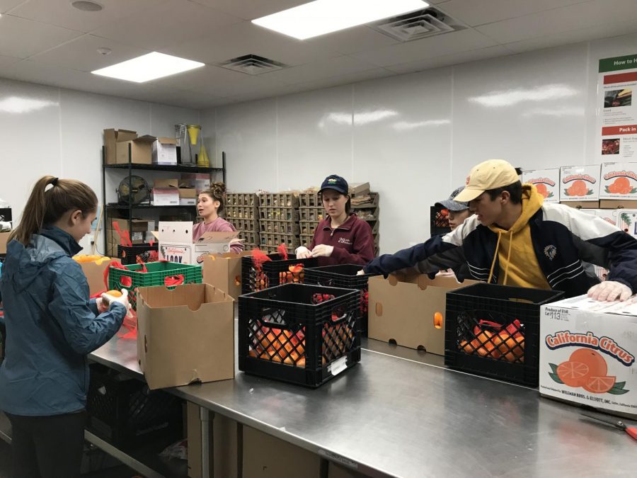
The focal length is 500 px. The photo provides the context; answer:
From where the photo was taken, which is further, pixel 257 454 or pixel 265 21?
pixel 265 21

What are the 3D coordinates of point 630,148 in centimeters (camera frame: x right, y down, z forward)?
(237, -69, 378)

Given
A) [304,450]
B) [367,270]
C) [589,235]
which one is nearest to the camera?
[304,450]

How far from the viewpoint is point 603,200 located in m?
3.54

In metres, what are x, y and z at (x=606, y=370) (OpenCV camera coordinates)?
(0.75, 0.34, 1.30)

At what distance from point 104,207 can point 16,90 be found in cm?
153

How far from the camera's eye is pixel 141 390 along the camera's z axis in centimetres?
236

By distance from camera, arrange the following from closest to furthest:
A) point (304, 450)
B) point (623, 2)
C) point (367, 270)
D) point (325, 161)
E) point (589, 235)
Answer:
point (304, 450)
point (589, 235)
point (367, 270)
point (623, 2)
point (325, 161)

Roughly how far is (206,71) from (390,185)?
2.13 m

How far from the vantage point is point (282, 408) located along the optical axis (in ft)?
4.65

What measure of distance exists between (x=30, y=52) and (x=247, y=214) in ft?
8.79

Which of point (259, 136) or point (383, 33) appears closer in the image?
point (383, 33)

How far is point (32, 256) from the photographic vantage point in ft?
5.28

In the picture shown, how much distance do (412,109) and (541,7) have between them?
1810 mm

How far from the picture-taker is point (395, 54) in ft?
13.9

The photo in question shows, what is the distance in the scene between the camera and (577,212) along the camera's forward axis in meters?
1.84

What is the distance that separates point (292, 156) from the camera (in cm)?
592

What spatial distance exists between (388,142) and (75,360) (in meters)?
3.99

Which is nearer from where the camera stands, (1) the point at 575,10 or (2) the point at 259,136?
(1) the point at 575,10

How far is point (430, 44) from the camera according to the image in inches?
155

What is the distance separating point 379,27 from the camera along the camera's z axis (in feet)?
11.7

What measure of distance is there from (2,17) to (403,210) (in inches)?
143

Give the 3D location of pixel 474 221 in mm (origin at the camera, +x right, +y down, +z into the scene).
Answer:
(649, -74, 2070)
